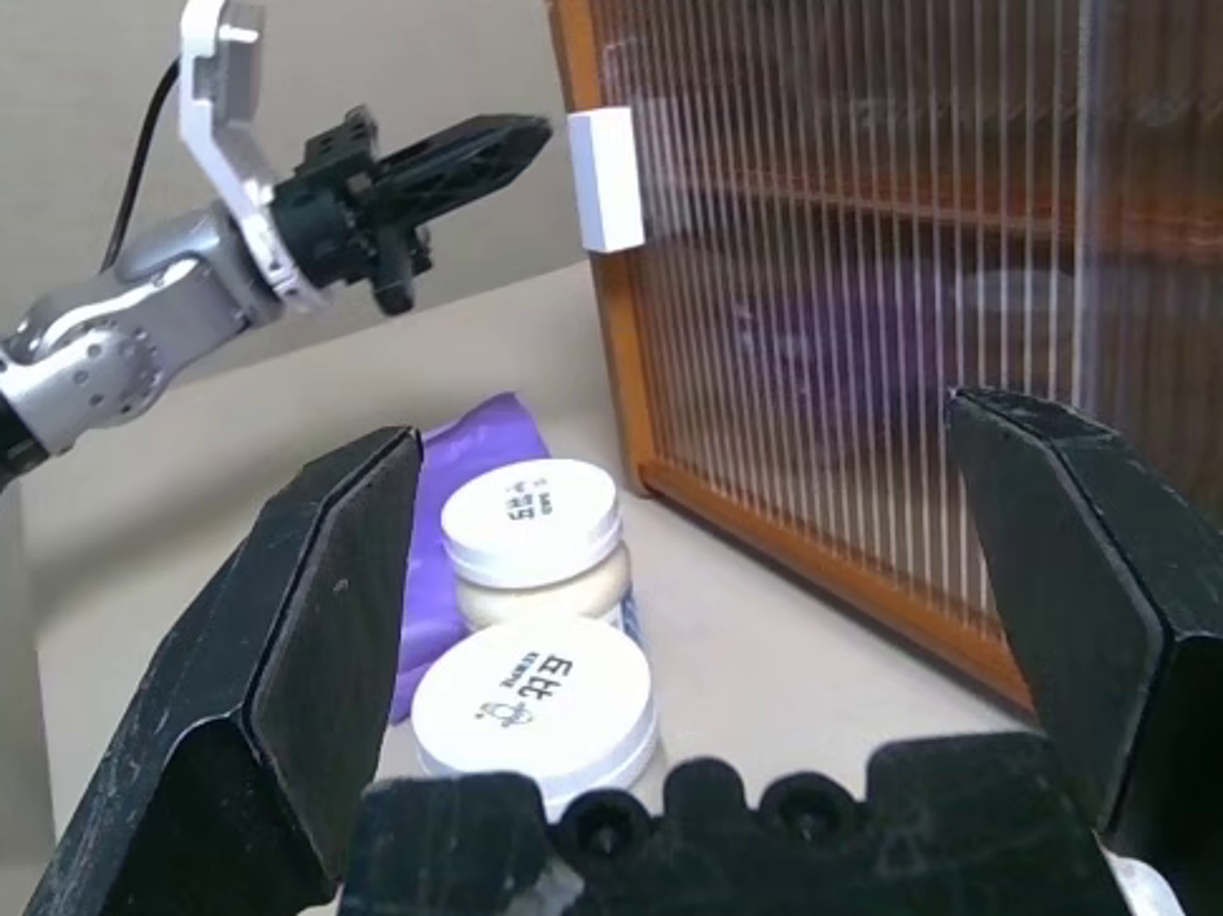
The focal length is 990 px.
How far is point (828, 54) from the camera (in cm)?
28.3
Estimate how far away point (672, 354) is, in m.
0.399
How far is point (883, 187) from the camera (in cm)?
27.6
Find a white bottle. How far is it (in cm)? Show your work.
Pixel: (535, 546)
Opposite edges: (451, 564), (624, 544)
Size in pixels = √((624 - 451)² + (564 - 544)²) = 174 px
Physical size ≈ 5.0 cm
Distance from the camera = focal length · physical size / size in pixels = 990 · 5.0 / 174 = 28.4 cm
